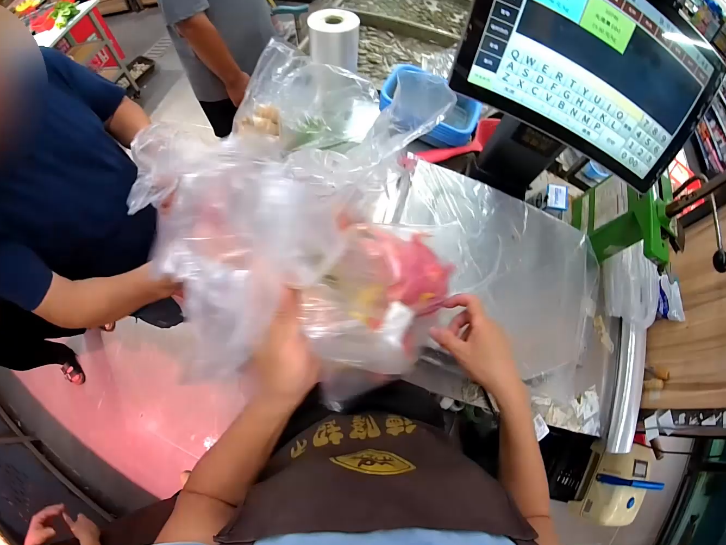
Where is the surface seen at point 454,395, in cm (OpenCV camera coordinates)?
(17.9, 23.0, 59.0)

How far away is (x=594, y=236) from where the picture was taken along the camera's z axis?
0.579m

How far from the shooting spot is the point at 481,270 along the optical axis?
0.489 metres

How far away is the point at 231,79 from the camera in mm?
784

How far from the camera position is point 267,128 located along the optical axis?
23.39 inches

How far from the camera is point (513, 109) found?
1.226 feet

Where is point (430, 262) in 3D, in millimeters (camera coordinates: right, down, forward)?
(80, -12, 393)

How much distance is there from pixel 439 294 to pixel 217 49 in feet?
2.659

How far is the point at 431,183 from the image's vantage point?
523mm

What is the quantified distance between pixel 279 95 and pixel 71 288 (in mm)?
449

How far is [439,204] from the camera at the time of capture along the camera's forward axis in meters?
0.513

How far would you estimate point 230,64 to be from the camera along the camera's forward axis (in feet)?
2.434

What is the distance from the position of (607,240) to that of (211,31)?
3.424 ft

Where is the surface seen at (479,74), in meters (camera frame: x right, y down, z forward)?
(0.150, -0.242, 0.342)

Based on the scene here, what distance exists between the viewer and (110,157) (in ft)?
1.317
